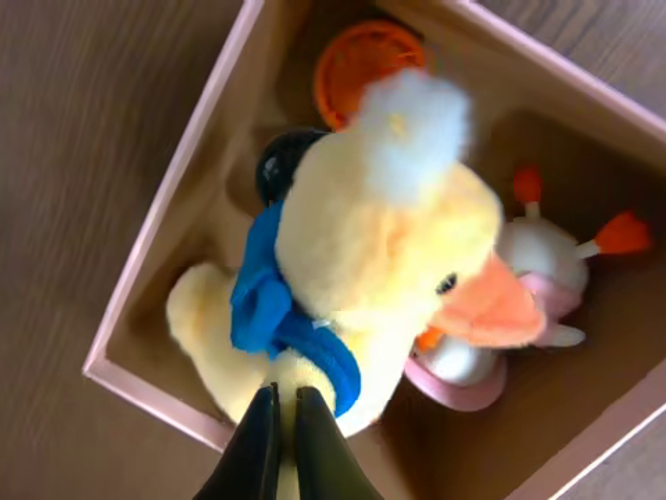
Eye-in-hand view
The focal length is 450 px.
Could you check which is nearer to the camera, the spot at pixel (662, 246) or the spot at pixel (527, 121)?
The spot at pixel (662, 246) is closest.

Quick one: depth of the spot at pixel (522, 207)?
The spot at pixel (522, 207) sits about 24.4 centimeters away.

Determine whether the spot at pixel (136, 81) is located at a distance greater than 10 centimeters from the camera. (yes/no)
Yes

